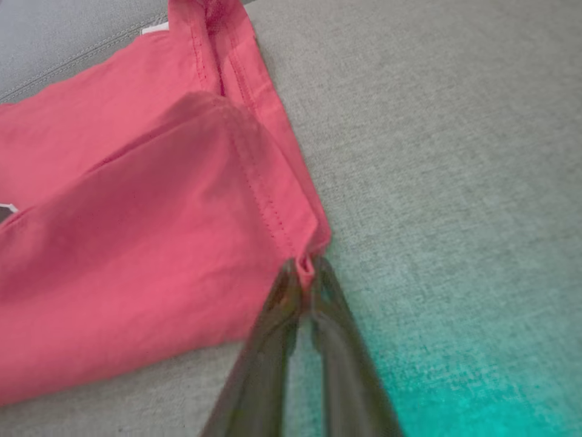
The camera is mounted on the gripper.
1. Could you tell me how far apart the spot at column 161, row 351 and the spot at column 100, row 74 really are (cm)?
19.9
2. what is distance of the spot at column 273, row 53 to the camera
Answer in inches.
7.0
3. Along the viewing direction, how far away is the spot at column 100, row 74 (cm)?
20.8
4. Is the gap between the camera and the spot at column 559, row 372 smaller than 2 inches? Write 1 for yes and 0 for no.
0
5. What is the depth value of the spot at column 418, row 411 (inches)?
2.9
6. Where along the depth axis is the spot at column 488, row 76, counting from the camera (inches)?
5.0
